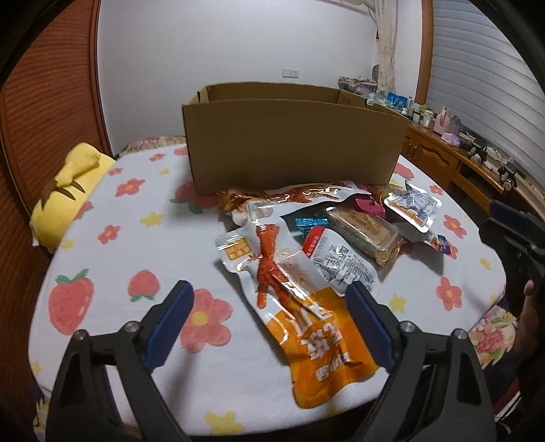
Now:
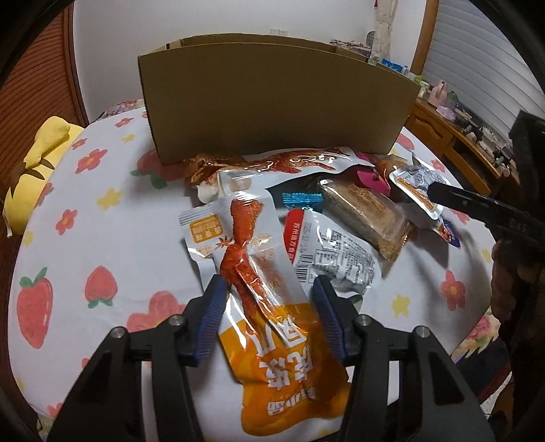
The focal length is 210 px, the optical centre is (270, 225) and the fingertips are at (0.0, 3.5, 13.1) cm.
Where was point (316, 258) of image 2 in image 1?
[324, 262]
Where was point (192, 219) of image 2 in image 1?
[225, 242]
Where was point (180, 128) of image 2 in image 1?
[215, 167]
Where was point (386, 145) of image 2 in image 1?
[385, 177]
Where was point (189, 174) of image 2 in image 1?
[222, 203]
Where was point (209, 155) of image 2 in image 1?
[239, 189]
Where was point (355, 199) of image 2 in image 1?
[354, 220]
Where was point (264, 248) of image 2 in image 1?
[288, 256]
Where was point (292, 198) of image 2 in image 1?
[303, 222]
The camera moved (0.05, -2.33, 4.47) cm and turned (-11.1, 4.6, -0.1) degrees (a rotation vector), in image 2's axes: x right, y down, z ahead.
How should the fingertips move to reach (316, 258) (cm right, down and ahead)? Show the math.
Same point in image 1: (324, 262)
Lens distortion: small
With the camera's turn undone = (324, 262) rotated by (11.1, -4.6, 0.1) degrees = (306, 221)
Shift in y = 221 - 258 = -37 px
Pixels from centre = 221 - 225 = -4 px
Depth = (focal length × move down - pixels from centre × move ahead) / shift = (210 × (-2.33) - (-4) × 4.47) / (-37) = (-489.3 - (-17.88)) / (-37) = -471.42 / (-37) = 12.7 cm
Right of the camera = (x - centre x) × depth / focal length = (316 - 270) × 12.7 / 210 = 2.8 cm
Down from the camera = (y - centre y) × depth / focal length = (258 - 225) × 12.7 / 210 = 2.0 cm
Offset = (right, down, depth) - fingertips = (2.8, 2.0, 12.7) - (0.0, 3.5, 13.1) = (2.8, -1.5, -0.4) cm
Between the fingers? maybe
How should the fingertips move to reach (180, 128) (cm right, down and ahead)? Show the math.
Same point in image 1: (215, 167)
Lens distortion: too large to triangulate
Estimated depth ≈ 16.8 cm
Right of the camera ≈ -8.5 cm
Down from the camera ≈ -9.1 cm
Offset = (right, down, depth) - fingertips = (-8.5, -9.1, 16.8) - (0.0, 3.5, 13.1) = (-8.5, -12.6, 3.7) cm
Between the fingers? no
